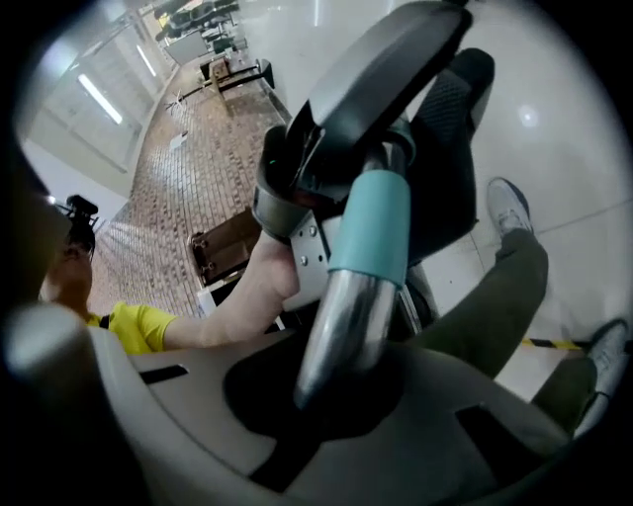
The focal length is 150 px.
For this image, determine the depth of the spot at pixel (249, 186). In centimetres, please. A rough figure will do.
Approximately 106cm.
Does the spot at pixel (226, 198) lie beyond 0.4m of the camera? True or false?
true
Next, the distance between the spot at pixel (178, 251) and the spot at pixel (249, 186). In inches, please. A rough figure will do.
Straight line: 32in.
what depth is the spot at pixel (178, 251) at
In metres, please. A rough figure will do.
The depth is 0.98m.
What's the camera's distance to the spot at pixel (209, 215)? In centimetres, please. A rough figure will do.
102cm, roughly.
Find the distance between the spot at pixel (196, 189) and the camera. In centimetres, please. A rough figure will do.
Maybe 102cm.
